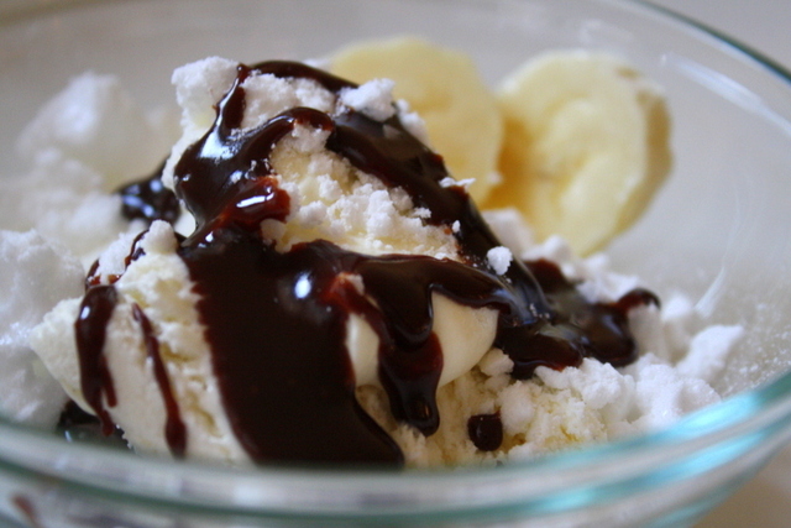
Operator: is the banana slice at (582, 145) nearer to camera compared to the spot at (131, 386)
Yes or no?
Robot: no
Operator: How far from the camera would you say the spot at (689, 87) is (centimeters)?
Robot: about 20.4 centimeters
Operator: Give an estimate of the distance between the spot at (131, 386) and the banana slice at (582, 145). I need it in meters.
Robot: about 0.106 meters
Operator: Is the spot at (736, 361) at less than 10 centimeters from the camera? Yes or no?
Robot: no
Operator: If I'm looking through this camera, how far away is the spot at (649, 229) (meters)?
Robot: about 0.203 meters
